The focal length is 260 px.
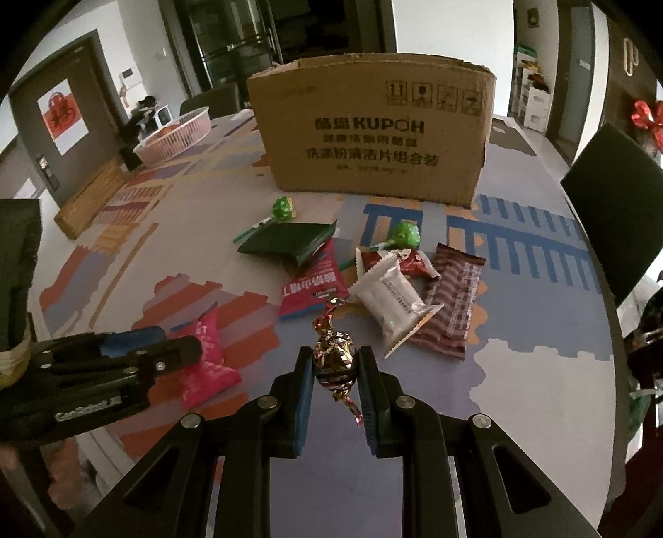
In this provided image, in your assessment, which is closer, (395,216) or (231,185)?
(395,216)

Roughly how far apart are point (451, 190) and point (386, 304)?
0.156 m

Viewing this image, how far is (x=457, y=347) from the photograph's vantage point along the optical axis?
0.525 ft

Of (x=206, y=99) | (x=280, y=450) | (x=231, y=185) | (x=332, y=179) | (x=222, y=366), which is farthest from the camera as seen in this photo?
(x=206, y=99)

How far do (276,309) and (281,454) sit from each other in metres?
0.151

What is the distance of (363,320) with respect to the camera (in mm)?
190

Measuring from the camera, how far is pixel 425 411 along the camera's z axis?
2.64 inches

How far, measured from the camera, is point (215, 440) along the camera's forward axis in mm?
60

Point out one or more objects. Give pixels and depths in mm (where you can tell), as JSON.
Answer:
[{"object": "white packet", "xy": [392, 299], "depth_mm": 162}, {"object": "patterned table", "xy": [538, 323], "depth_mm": 161}, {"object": "foil-wrapped candy", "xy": [335, 358], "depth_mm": 104}, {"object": "dark green packet", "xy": [289, 242], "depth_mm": 211}, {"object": "dark chair", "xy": [617, 203]}, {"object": "striped maroon bar", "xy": [453, 301], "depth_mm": 177}]

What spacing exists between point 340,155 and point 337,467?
0.268m

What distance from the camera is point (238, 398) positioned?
0.166 meters

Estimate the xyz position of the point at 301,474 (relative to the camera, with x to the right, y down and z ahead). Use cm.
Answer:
(-2.2, 12.1, 12.9)

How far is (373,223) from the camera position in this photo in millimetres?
248

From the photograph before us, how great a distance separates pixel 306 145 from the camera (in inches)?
9.25

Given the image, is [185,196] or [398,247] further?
[185,196]

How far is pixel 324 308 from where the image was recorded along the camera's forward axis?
201mm

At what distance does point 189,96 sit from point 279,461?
7.492 feet

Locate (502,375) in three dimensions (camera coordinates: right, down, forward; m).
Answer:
(0.120, 0.065, 0.146)
